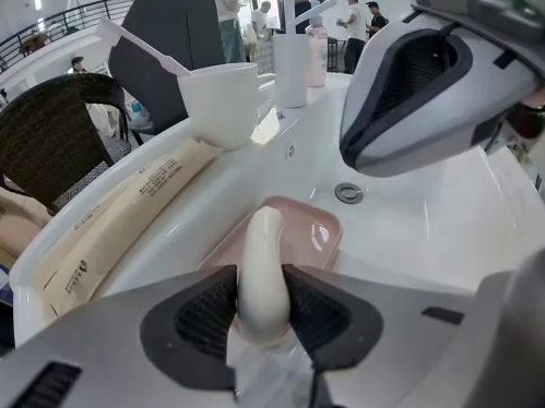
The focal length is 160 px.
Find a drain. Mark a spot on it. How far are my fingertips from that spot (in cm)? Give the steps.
Where the fingertips would meet: at (266, 261), depth ~ 11.0 cm
Drain: at (346, 193), depth ~ 31.4 cm
Forward = object depth - fingertip depth = 31.4 - 11.0 = 20.4 cm
Right of the fingertips ~ 18.2 cm
Down from the fingertips ~ -3.9 cm
Distance = sqrt(forward**2 + right**2 + down**2) = sqrt(20.4**2 + 18.2**2 + (-3.9)**2) = 27.6 cm
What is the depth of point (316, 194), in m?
0.322
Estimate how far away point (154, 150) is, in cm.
15.7
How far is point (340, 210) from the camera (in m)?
0.289
